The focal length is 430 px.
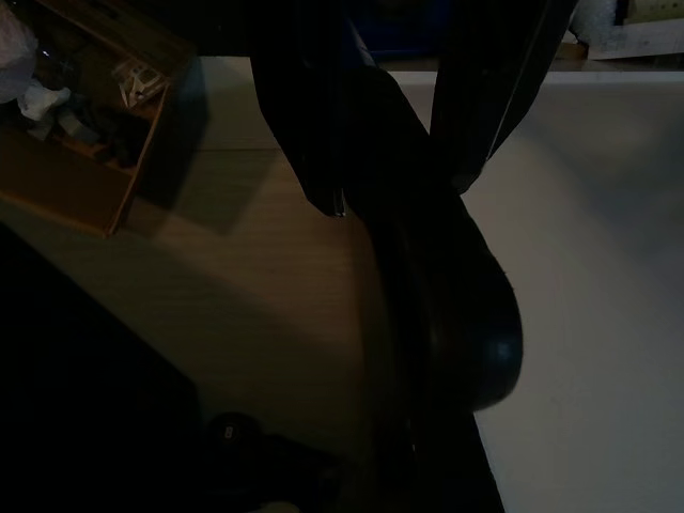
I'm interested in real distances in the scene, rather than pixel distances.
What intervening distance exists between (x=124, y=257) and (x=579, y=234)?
80.7 centimetres

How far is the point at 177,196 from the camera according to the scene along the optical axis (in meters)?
0.79

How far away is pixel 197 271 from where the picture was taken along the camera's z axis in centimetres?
88.3

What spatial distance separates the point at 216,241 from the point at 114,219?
0.786ft

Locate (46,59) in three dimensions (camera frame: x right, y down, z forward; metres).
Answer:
(-0.400, -0.274, 0.577)

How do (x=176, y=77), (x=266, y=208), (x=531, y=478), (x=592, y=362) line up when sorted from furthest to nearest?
(x=266, y=208), (x=176, y=77), (x=592, y=362), (x=531, y=478)

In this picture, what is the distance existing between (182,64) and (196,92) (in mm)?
119

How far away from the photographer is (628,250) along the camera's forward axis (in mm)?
327

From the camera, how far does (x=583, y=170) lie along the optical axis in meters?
0.42

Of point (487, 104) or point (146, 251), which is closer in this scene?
point (487, 104)

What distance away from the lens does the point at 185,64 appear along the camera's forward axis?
0.57m

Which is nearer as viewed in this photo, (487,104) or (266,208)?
(487,104)

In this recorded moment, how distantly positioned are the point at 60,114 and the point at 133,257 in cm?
32.1

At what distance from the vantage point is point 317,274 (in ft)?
2.97

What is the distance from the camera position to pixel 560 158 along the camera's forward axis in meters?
0.44

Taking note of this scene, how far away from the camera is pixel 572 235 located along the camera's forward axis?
0.34 metres

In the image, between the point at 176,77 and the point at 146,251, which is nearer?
the point at 176,77

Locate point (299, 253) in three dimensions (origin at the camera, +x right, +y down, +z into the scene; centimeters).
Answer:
(-8.4, -1.6, 86.8)

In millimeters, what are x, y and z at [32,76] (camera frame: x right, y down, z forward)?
(-407, -244, 562)

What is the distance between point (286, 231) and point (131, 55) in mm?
410

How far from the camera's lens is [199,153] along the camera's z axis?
0.74 meters

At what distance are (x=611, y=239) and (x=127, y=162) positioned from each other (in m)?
0.66

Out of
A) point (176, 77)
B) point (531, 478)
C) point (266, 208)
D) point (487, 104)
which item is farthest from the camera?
point (266, 208)
